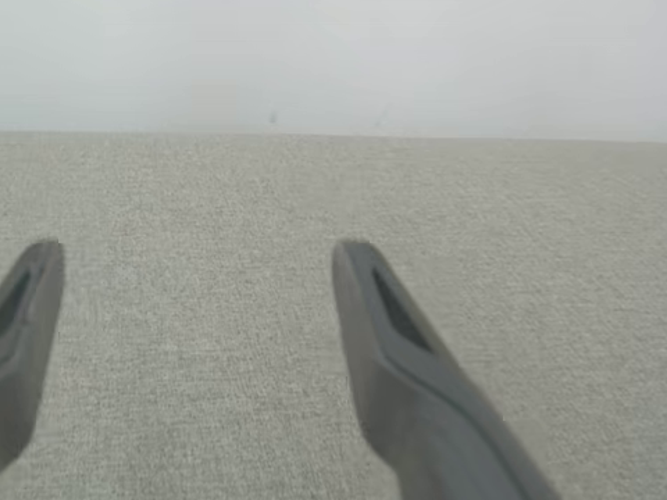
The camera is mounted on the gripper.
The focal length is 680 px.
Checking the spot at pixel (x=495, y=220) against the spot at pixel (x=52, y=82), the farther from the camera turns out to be the spot at pixel (x=52, y=82).
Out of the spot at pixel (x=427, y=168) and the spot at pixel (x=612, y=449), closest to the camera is the spot at pixel (x=612, y=449).
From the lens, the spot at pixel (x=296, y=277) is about 298 mm away.
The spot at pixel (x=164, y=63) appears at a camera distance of 531 mm.
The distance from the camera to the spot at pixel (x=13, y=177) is 316 mm.
